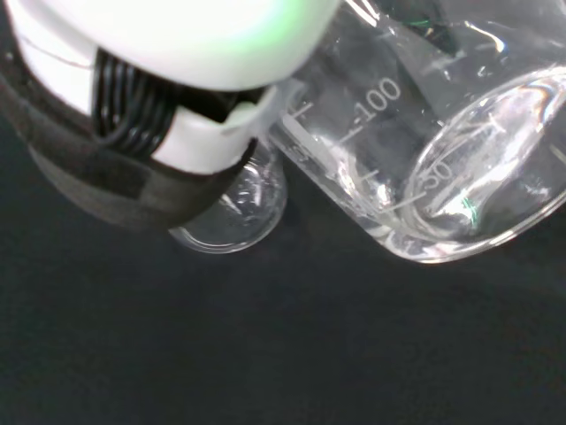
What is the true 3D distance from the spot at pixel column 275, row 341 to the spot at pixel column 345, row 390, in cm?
Approximately 3.6 centimetres

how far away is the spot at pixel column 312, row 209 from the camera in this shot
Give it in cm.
Approximately 26.8 centimetres

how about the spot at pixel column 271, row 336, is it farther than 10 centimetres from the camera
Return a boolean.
True

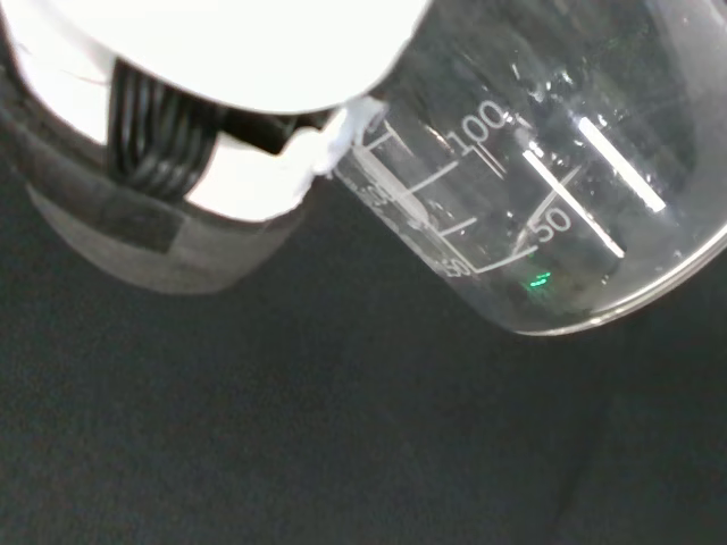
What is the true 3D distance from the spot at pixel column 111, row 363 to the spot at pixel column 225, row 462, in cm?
Approximately 5.2 centimetres

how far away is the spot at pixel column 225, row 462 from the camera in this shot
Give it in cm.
Approximately 24.4 centimetres

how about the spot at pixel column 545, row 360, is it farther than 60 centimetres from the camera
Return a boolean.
False

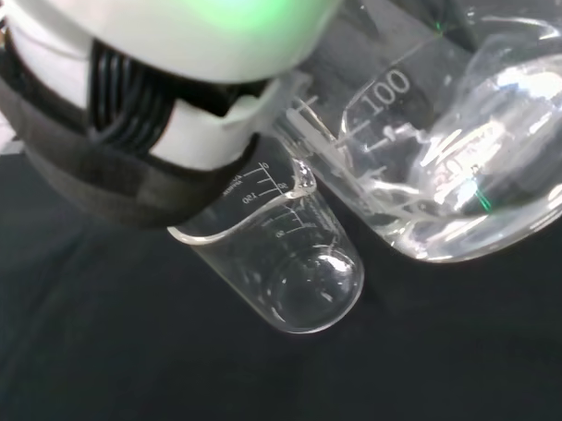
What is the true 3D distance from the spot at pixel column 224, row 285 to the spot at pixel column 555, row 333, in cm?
Approximately 19.2 centimetres

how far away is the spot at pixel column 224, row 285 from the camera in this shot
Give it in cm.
Approximately 36.0 centimetres

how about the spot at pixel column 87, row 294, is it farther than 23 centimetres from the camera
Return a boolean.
True

